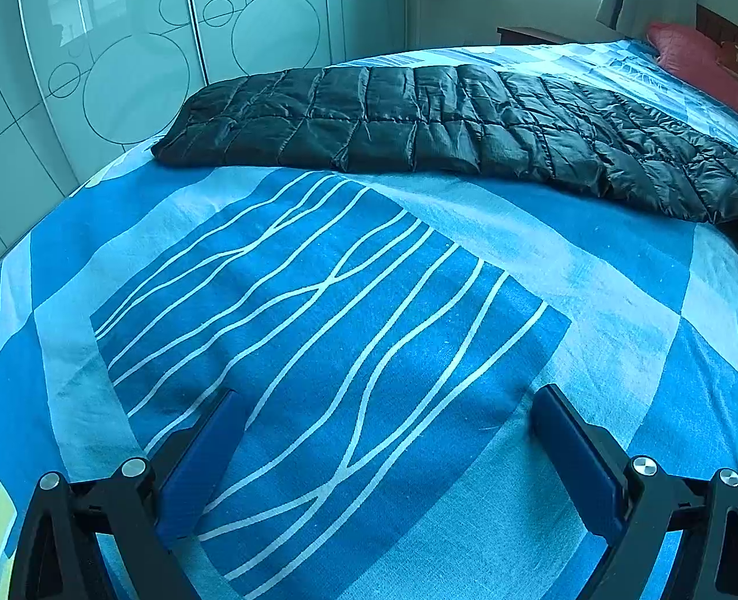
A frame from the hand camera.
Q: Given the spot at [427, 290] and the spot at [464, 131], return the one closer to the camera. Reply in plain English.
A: The spot at [427, 290] is closer.
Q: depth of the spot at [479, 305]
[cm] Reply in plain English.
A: It's roughly 12.6 centimetres from the lens.
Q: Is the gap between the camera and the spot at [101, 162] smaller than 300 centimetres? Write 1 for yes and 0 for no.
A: 1
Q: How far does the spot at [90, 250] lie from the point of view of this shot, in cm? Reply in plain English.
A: I'd estimate 15.9 centimetres.
